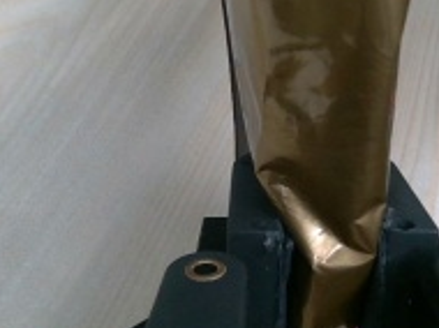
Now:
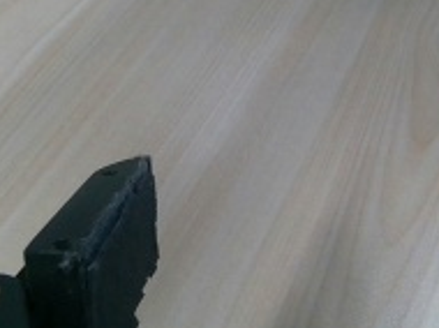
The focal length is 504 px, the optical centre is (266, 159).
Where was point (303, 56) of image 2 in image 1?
hidden
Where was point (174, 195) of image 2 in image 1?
out of view
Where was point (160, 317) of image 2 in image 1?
out of view
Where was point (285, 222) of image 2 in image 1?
out of view
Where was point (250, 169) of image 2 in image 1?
out of view
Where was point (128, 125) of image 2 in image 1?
out of view
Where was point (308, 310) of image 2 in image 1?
out of view
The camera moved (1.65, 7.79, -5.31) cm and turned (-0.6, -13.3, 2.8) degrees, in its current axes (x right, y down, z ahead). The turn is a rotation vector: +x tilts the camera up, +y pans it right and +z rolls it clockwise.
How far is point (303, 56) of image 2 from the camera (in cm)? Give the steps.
Same point in image 1: hidden, so can't triangulate
Depth by eye ≈ 21.3 cm
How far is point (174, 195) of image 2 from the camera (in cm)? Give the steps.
Same point in image 1: out of view, so can't triangulate
Depth by eye ≈ 17.6 cm
